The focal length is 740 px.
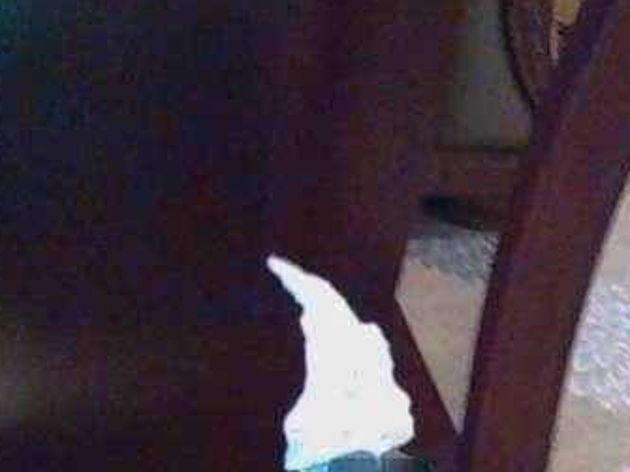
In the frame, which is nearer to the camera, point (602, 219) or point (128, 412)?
point (602, 219)

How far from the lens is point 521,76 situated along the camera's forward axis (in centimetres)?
113.3

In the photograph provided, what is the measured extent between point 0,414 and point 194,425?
17.7 centimetres

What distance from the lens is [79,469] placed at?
2.186 ft

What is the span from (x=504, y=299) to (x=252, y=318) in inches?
14.17

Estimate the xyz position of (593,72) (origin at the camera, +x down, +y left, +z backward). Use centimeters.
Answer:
(-9.4, -16.0, -42.6)

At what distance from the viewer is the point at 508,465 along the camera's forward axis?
0.56m

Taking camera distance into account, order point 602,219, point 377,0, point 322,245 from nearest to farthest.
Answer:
point 602,219
point 377,0
point 322,245

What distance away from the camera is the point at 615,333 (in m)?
1.09

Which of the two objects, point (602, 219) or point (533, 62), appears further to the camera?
point (533, 62)

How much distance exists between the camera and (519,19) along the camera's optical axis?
108.0 centimetres

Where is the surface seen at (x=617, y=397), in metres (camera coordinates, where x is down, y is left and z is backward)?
(0.218, -0.409, -0.964)

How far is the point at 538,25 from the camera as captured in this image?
108.8 centimetres

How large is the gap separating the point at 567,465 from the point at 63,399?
0.57m

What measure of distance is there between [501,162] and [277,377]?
0.60 meters

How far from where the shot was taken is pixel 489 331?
52.5 cm

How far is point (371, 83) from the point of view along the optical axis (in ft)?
2.67

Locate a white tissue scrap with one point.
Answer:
[339, 371]
